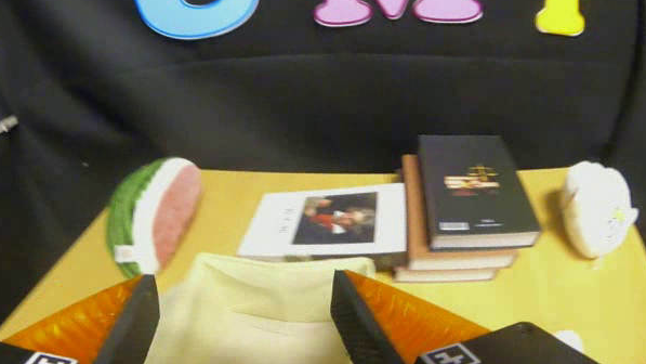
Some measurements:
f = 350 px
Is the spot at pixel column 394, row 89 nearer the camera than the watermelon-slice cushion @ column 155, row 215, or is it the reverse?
watermelon-slice cushion @ column 155, row 215
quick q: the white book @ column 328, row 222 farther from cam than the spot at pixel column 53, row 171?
no
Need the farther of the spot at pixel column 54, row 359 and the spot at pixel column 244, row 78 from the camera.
spot at pixel column 244, row 78
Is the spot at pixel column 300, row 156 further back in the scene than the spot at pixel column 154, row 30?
yes
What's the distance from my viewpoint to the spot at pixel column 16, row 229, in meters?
0.783
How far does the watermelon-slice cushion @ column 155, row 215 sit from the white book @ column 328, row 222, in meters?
0.292
